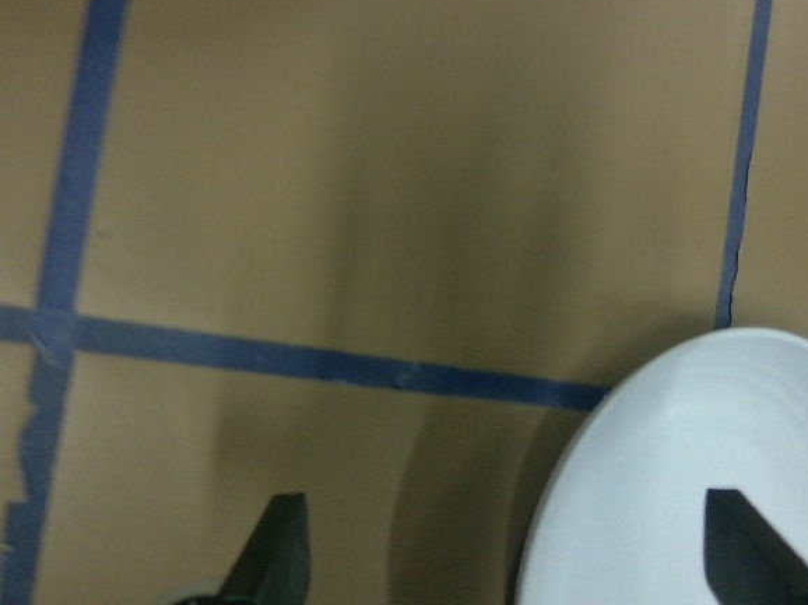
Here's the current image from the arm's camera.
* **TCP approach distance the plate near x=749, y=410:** 0.107 metres
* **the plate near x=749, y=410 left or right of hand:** right
